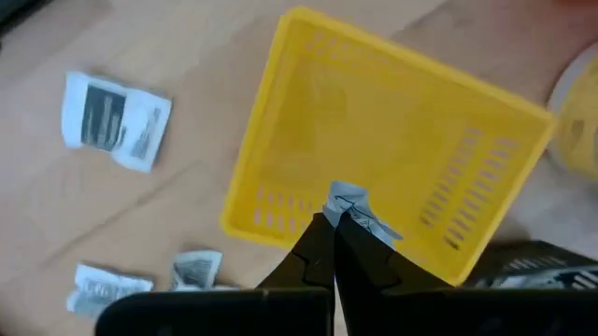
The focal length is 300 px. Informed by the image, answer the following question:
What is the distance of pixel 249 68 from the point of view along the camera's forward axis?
0.592 feet

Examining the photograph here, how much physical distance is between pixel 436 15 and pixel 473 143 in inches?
3.26

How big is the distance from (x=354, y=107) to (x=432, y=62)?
64mm

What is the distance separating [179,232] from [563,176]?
0.965ft

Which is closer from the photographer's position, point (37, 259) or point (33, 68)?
point (33, 68)

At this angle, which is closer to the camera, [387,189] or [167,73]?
[167,73]

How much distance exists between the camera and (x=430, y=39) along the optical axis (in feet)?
0.610

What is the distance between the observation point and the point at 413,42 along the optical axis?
186mm

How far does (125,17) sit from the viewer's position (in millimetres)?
164

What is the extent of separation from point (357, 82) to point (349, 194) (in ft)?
0.345

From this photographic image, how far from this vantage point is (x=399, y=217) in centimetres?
22.5

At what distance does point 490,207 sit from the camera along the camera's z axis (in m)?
0.175

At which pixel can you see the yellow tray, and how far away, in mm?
(392, 159), 210 mm

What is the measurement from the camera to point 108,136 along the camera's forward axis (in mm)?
180

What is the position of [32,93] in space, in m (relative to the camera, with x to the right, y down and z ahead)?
(-0.155, -0.045, 0.172)

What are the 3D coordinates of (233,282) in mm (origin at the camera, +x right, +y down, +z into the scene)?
(-53, 86, 233)

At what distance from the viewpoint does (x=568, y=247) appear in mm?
260

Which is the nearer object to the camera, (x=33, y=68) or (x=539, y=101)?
(x=33, y=68)
